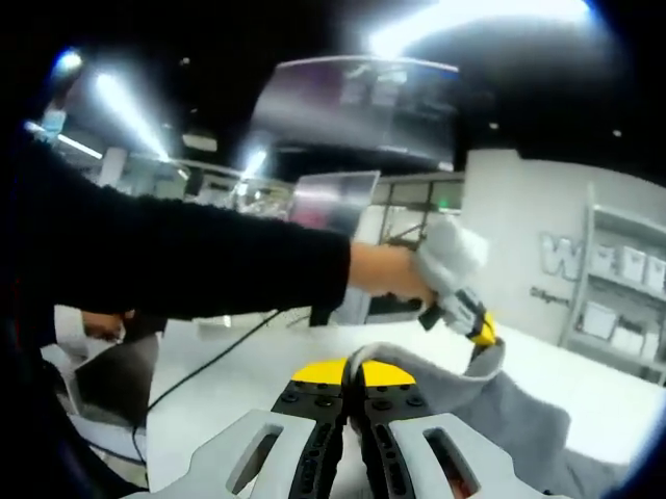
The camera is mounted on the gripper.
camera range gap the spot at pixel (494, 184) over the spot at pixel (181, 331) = 2.41 metres
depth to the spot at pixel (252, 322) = 0.41 metres
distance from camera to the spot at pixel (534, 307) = 2.05 metres
